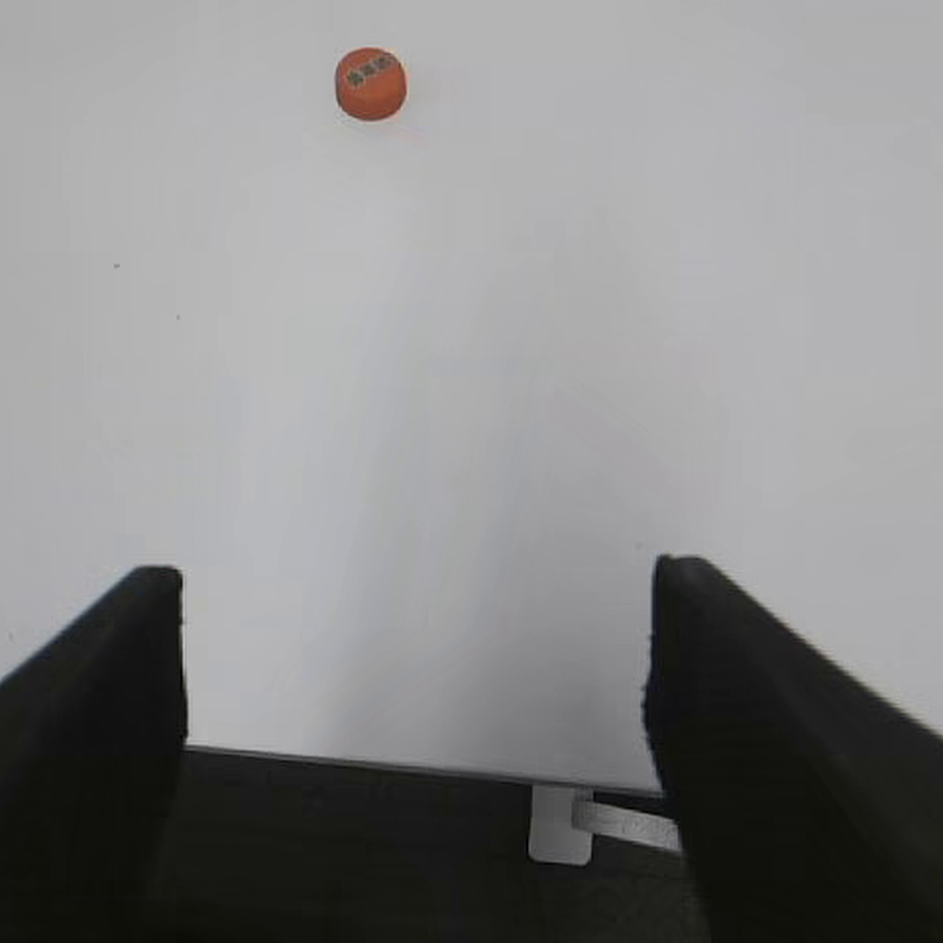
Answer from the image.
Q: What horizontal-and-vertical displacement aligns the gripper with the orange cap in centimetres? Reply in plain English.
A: Go 1.5 centimeters left and 4.4 centimeters up.
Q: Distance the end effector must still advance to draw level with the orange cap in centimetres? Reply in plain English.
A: Something like 32.4 centimeters.
